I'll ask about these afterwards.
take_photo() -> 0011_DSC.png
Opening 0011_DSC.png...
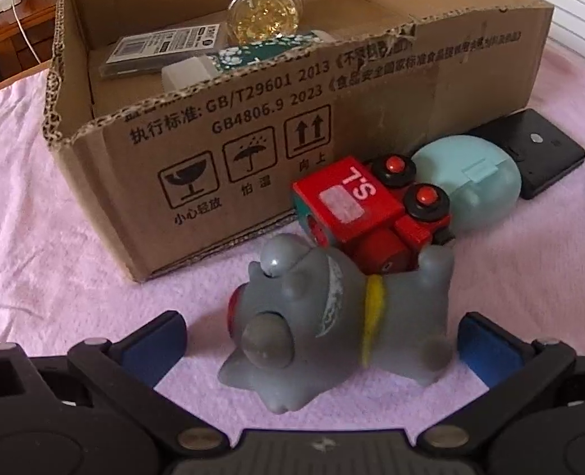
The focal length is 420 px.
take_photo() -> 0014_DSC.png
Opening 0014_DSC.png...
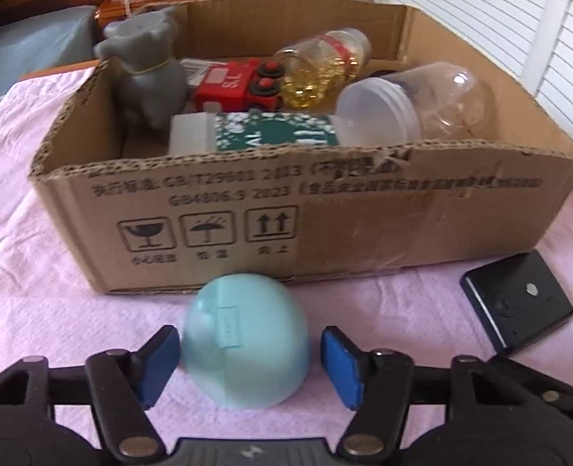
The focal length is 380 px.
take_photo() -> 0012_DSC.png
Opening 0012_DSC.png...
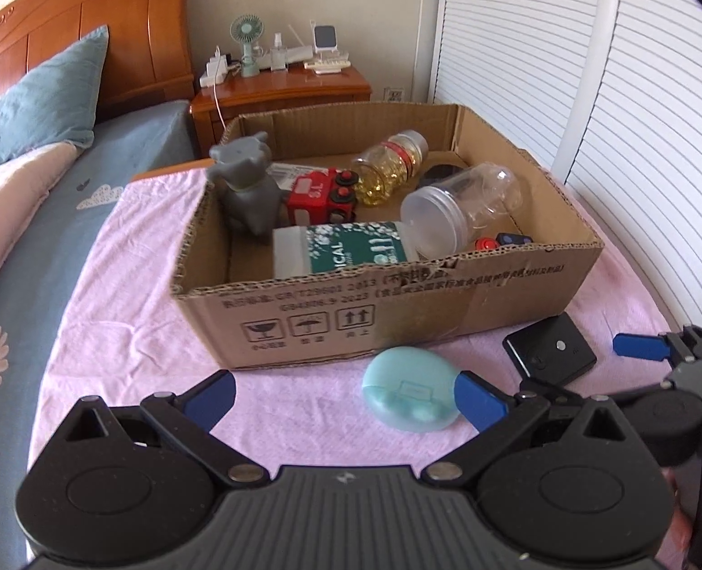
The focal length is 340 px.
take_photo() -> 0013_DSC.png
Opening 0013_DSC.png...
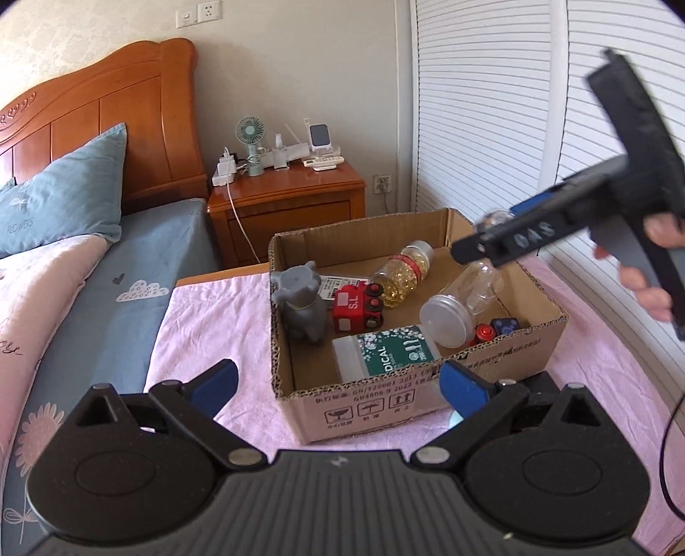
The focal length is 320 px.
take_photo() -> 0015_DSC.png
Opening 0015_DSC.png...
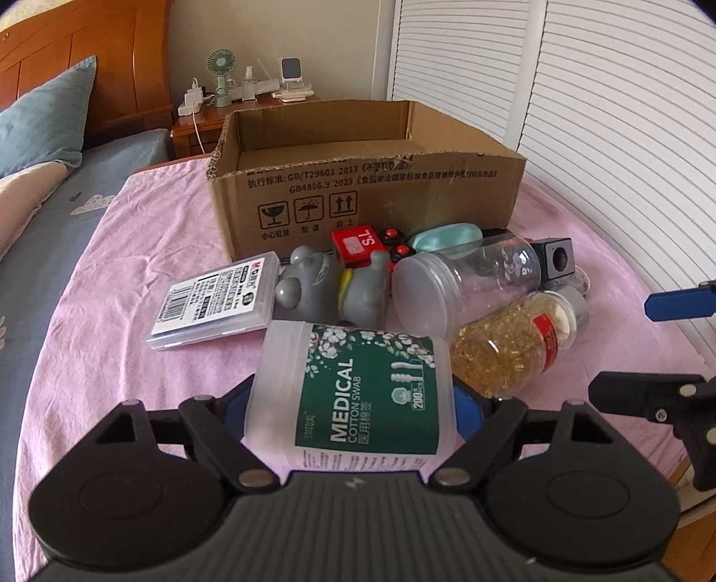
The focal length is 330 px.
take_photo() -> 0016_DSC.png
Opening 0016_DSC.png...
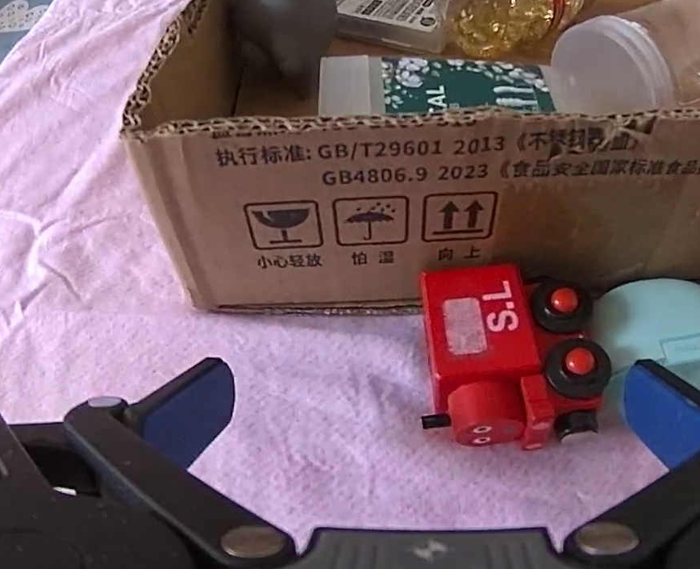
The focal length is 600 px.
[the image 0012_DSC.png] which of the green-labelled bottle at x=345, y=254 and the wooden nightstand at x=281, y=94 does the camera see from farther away the wooden nightstand
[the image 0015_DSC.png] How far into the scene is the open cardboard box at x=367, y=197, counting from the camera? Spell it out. twenty-two centimetres
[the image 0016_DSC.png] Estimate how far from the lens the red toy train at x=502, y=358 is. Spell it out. sixteen centimetres
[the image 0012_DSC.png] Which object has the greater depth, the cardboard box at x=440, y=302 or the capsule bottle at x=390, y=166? the capsule bottle
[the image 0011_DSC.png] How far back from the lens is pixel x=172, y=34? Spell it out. twenty-seven centimetres
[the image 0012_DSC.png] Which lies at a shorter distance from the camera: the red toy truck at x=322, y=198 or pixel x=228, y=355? pixel x=228, y=355
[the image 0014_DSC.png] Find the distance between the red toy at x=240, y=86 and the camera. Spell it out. twenty-one centimetres
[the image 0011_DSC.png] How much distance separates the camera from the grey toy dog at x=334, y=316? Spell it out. eleven centimetres
